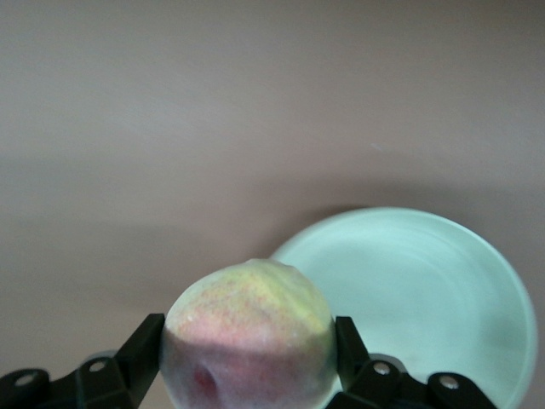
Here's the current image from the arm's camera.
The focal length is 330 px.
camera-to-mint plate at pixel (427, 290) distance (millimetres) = 271
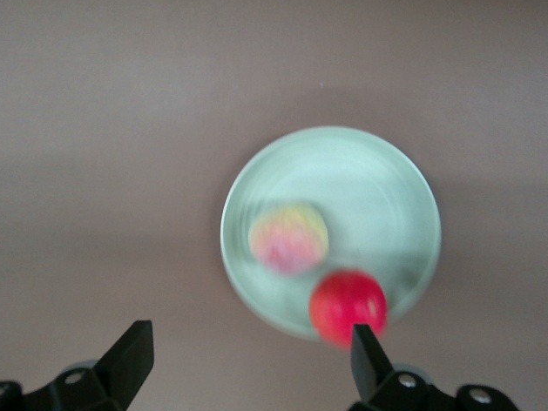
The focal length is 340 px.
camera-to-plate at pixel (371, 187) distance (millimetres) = 358
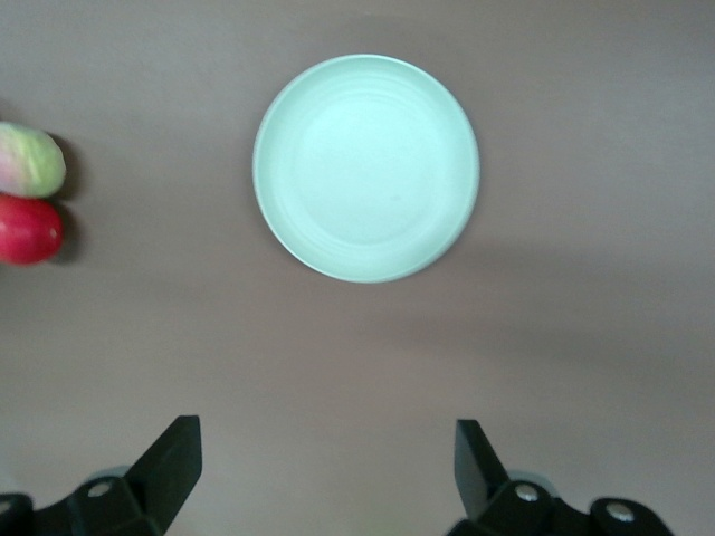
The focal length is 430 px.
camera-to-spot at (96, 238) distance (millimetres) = 499
